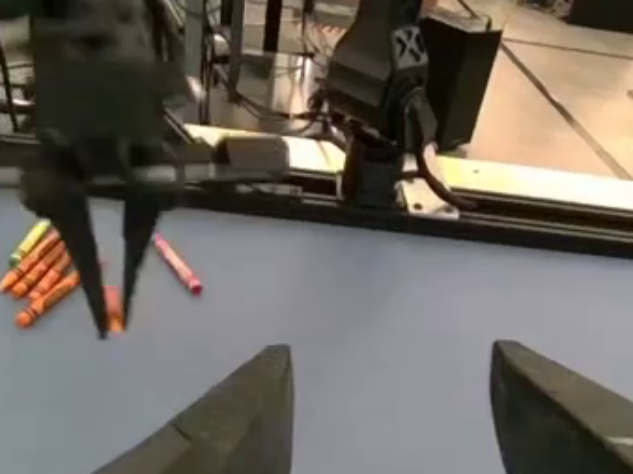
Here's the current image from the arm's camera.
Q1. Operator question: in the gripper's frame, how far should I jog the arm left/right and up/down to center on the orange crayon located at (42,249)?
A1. You'd move 23.1 centimeters left and 8.8 centimeters down.

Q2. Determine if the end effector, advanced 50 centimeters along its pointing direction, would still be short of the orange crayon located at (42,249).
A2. No

